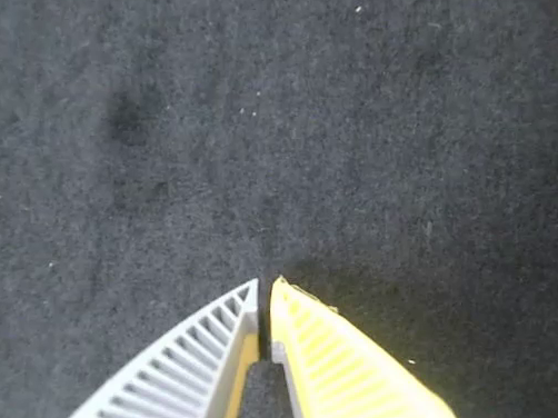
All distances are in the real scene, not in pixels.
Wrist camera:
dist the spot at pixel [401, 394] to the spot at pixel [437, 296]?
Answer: 5.2 centimetres
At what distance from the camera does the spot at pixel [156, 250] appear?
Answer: 14.1 centimetres
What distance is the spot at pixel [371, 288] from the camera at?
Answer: 13.4 centimetres
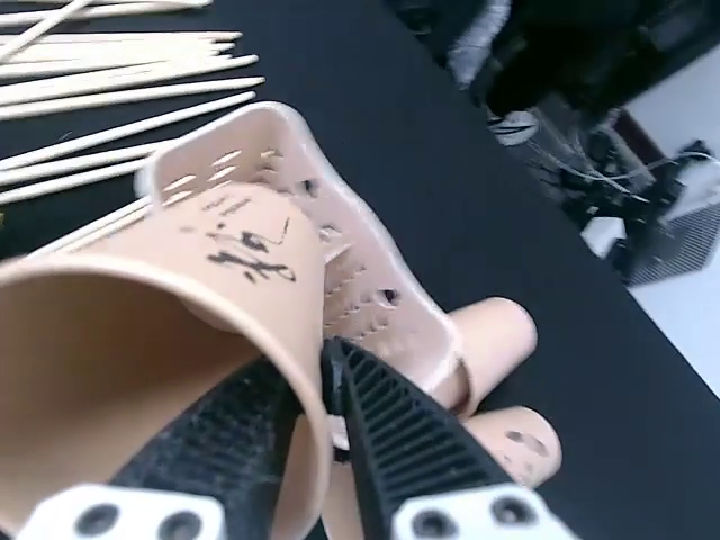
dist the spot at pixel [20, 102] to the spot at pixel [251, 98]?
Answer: 14.9 centimetres
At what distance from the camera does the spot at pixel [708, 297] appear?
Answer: 83.5 centimetres
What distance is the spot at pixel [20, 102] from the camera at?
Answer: 32.3 centimetres
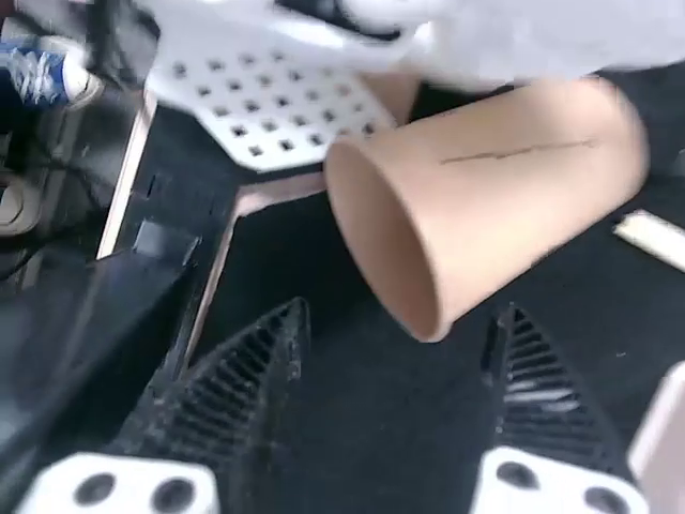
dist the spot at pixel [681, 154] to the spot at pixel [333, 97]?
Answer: 14.5 centimetres
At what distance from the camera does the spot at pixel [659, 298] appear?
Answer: 20.8 centimetres
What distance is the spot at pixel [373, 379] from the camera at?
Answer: 20.5 centimetres
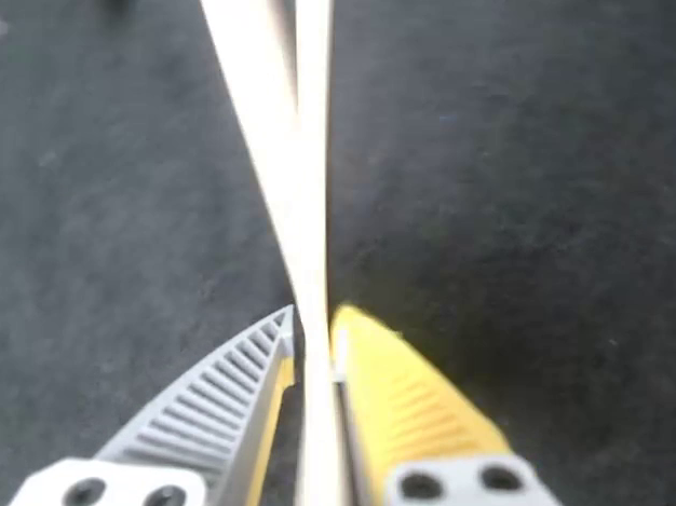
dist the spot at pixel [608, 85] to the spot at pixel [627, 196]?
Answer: 2.1 centimetres
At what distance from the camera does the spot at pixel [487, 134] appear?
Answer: 9.2 centimetres
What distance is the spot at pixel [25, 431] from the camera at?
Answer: 11.9 centimetres
